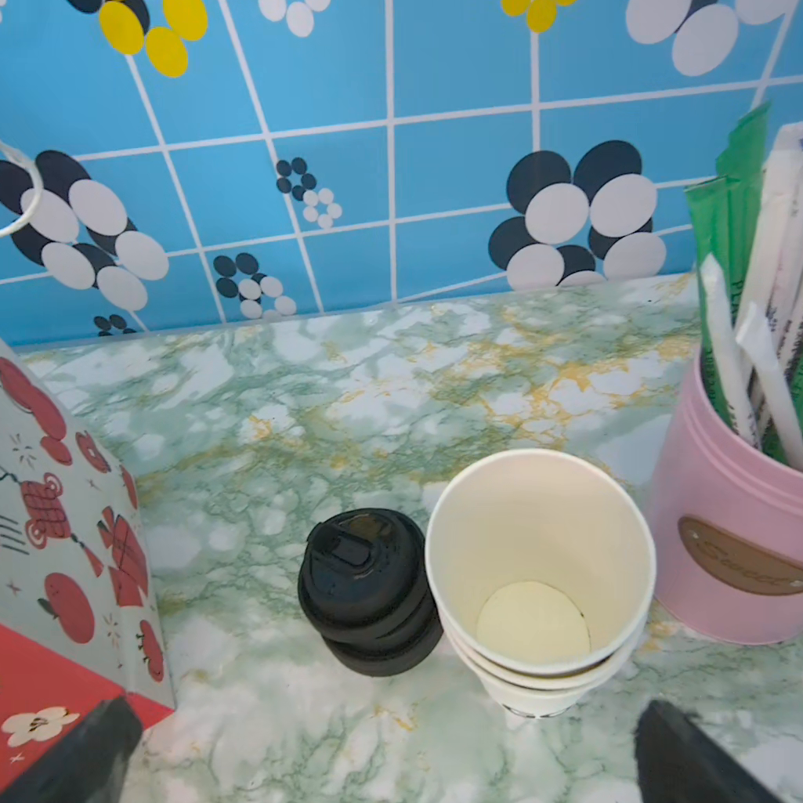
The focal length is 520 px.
If the top cup at (534, 526) is to end up where the black sip lid is now, must it go right or left in the camera view?
Answer: left
Would shoving the top cup at (534, 526) rightward bring it closer to the middle of the picture?
Answer: no
If something is placed just right of the pink cup at (769, 538) in the picture, is it on the side of the pink cup at (769, 538) that faces the black sip lid?
Answer: no
